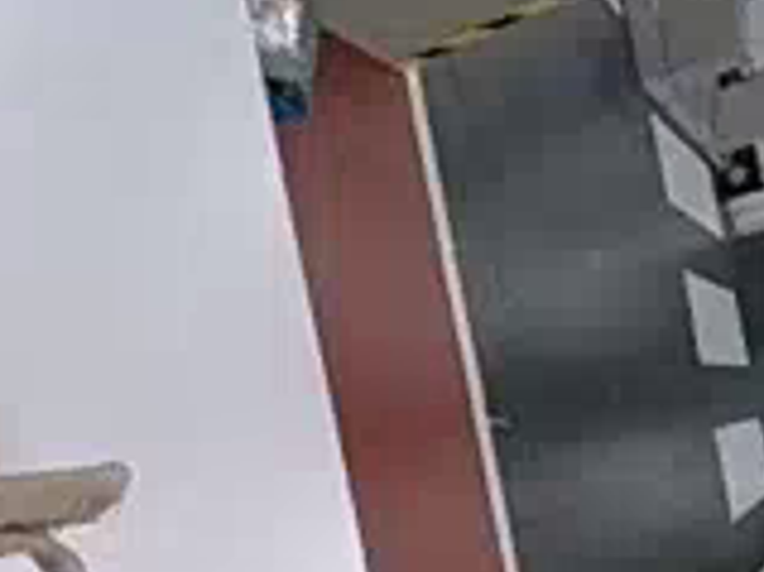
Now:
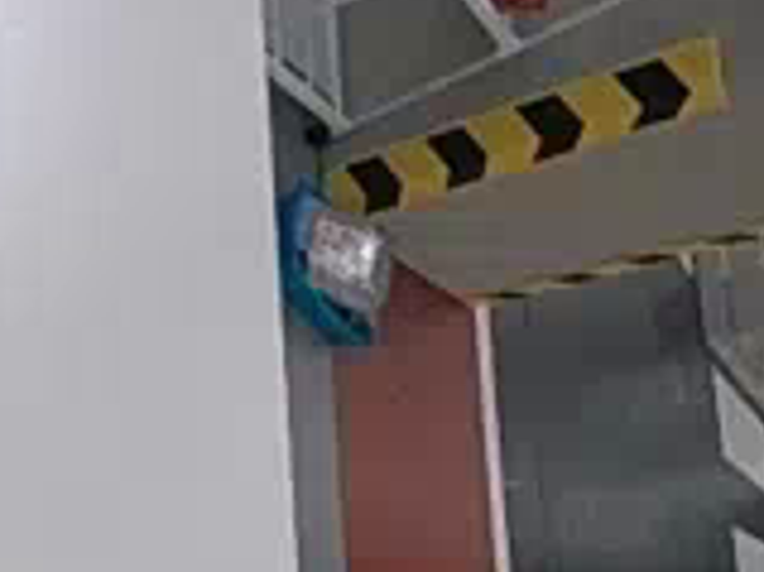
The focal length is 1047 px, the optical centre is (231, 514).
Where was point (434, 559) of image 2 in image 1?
[397, 331]
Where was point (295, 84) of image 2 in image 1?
out of view
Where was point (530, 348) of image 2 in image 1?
[466, 110]
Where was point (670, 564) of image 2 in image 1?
[628, 317]
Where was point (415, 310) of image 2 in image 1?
[346, 77]
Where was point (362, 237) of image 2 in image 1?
[283, 3]
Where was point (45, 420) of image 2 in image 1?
[75, 62]
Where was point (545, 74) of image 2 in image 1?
out of view
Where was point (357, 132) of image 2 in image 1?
out of view
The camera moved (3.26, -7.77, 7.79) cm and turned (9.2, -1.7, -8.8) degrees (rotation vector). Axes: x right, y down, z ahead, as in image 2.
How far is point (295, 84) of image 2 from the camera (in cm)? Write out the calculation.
In image 1: out of view, so can't triangulate
Estimated depth ≈ 206.1 cm
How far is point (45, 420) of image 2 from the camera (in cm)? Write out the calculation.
In image 1: (75, 62)
Lens distortion: small
Corrected for the turn = (75, 62) rotated by (-9.2, 1.7, 8.8) degrees = (169, 236)
Parallax in y = 236 - 420 = -184 px
Pixels from centre = 236 - 514 = -278 px
Depth = (focal length · move down - pixels from centre · move ahead) / parallax = (1047 · (-7.77) - (-278) · 7.79) / (-184) = (-8135.19 - (-2165.62)) / (-184) = -5969.57 / (-184) = 32.4 cm
